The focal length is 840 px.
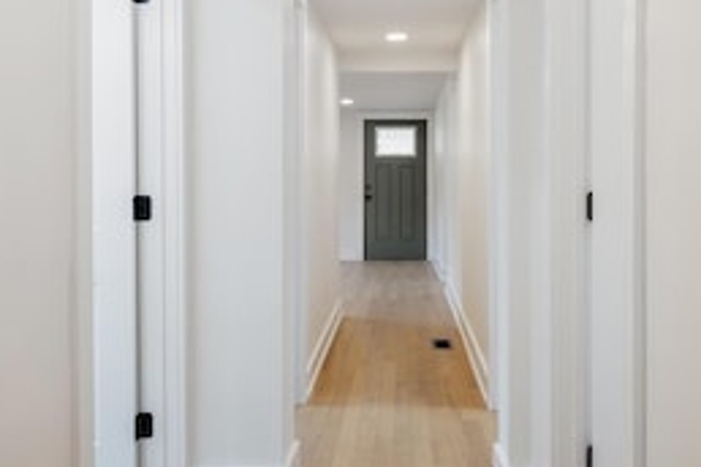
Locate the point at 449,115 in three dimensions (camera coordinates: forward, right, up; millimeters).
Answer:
(8361, 1016, 1211)

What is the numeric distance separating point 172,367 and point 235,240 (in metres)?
0.48

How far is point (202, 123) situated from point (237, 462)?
48.0 inches

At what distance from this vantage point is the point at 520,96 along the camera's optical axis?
292 cm

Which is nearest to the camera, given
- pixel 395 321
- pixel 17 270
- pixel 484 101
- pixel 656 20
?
pixel 656 20

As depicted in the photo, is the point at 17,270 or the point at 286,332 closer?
the point at 17,270

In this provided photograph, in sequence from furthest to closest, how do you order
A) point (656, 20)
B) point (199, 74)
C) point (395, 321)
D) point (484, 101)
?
point (395, 321) > point (484, 101) > point (199, 74) > point (656, 20)

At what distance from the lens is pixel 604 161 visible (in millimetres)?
2392

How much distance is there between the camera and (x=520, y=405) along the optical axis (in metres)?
3.02

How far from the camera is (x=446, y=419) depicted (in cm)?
417

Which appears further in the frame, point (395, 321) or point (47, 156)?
point (395, 321)

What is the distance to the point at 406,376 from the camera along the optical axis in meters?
5.06

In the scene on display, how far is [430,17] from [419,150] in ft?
21.1

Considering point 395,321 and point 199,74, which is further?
point 395,321

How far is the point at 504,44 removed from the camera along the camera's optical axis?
117 inches

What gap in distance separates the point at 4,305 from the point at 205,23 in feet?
5.10

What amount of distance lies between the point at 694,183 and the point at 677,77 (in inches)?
7.5

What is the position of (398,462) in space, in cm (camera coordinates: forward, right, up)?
(358, 21, -94)

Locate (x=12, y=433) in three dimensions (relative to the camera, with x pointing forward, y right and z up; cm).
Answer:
(173, -66, -39)

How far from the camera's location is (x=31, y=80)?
1755 millimetres

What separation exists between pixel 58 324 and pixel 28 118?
1.56 ft

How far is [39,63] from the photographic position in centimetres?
179

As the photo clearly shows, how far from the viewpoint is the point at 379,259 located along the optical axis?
38.2ft
